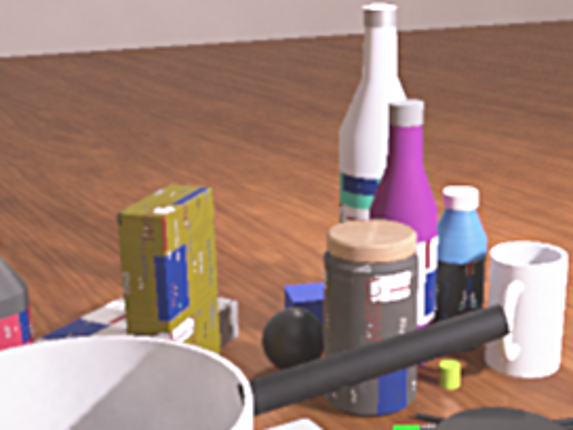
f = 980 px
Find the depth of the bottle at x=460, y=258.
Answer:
86.2 cm.
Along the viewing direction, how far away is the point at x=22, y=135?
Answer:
187.7 cm.
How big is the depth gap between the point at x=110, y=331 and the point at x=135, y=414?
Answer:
19.9 cm.
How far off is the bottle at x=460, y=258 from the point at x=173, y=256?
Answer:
27.6 cm.
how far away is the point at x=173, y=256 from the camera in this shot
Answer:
72.0 cm.
